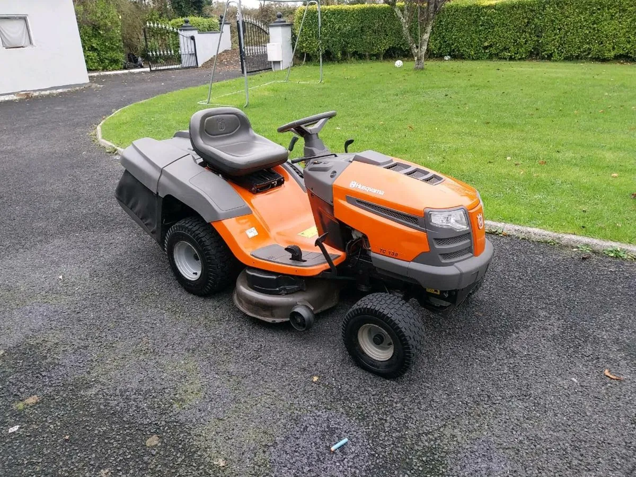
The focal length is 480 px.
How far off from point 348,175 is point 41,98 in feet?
42.8

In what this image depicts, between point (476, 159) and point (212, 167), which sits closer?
point (212, 167)

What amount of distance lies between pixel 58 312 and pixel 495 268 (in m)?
3.33

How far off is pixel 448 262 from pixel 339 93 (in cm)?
953

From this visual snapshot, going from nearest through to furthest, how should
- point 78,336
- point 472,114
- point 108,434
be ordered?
point 108,434, point 78,336, point 472,114

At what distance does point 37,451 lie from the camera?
230 cm

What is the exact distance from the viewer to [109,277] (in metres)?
3.89

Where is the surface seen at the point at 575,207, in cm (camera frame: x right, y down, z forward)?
(255, -31, 478)

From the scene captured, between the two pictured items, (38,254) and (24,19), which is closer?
(38,254)

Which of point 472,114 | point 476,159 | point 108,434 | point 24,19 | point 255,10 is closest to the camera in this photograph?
point 108,434

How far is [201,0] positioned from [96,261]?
29308mm

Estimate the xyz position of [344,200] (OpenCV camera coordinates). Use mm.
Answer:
(150, -220, 2764)

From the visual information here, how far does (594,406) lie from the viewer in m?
2.52

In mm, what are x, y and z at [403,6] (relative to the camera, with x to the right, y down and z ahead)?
(3238, -8793, 18266)

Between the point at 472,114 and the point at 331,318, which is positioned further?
the point at 472,114

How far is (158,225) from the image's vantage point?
3721mm

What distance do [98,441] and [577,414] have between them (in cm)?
240

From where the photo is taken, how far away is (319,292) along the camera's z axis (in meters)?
3.09

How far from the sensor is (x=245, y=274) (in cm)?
329

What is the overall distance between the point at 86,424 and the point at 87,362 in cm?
53

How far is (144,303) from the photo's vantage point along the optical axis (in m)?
3.53

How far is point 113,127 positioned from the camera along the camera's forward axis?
873cm

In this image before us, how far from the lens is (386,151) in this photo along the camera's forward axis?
261 inches
